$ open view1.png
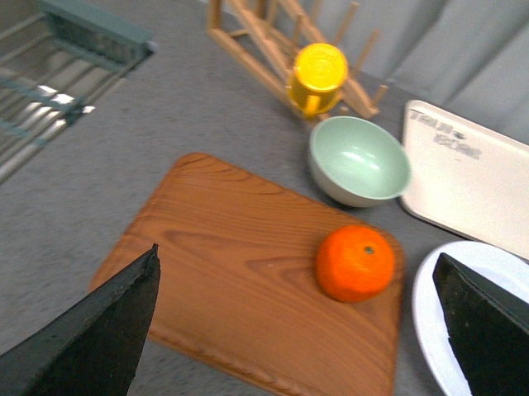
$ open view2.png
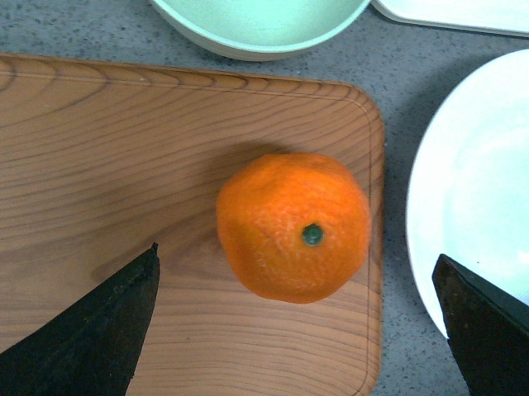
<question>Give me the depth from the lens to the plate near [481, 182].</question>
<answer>approximately 23.6 centimetres</answer>
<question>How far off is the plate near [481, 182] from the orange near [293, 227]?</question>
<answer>approximately 18.1 centimetres</answer>
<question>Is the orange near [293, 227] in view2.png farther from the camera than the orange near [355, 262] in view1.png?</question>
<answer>nope</answer>
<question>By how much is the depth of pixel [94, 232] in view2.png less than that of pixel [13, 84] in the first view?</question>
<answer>31.4 centimetres</answer>
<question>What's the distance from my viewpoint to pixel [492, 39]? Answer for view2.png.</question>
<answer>approximately 24.9 centimetres</answer>
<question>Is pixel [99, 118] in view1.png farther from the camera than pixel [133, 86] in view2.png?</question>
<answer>yep</answer>
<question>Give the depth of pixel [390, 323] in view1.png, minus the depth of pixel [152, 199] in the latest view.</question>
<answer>16.5 centimetres</answer>
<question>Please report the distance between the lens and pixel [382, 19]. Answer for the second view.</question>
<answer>approximately 22.8 centimetres</answer>
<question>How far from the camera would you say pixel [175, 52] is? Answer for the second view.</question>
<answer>approximately 19.7 centimetres</answer>
